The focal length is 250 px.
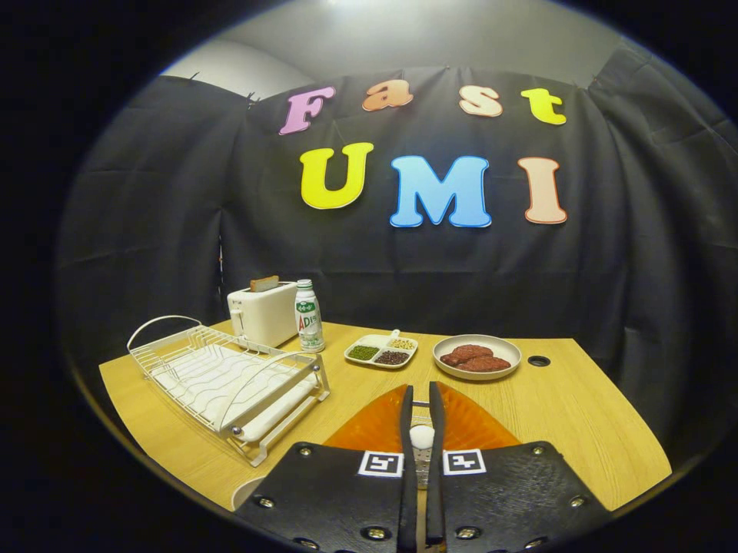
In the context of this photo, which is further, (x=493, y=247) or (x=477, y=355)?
(x=493, y=247)

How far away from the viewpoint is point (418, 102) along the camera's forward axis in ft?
2.570

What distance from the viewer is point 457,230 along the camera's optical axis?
79.3cm

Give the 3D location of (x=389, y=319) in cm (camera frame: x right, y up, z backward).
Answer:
(7.0, -17.5, -89.2)

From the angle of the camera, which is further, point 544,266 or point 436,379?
point 544,266

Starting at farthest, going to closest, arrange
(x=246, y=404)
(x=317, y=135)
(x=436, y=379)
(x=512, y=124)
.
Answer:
(x=317, y=135)
(x=512, y=124)
(x=436, y=379)
(x=246, y=404)

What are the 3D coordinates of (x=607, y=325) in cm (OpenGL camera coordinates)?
(85.0, -20.1, -59.0)

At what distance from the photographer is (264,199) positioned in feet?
3.309

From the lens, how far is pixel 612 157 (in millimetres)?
501

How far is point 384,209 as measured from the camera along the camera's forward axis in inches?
33.87

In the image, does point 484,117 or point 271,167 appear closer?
point 484,117

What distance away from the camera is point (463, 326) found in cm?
81.4

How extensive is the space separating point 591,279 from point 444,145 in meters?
0.783

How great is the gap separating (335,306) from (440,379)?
0.577 m

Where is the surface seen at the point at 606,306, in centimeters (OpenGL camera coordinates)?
(83.9, -12.0, -60.0)

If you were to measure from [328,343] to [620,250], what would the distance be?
1.044 m

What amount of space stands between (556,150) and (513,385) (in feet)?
3.101

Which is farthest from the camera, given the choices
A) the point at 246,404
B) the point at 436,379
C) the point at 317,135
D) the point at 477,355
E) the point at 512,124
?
the point at 317,135

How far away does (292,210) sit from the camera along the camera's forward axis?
969 mm

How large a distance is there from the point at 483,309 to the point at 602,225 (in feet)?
1.928

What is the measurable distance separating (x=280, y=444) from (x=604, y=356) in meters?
1.058

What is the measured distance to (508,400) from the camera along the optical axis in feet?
1.108

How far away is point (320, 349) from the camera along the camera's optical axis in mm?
612
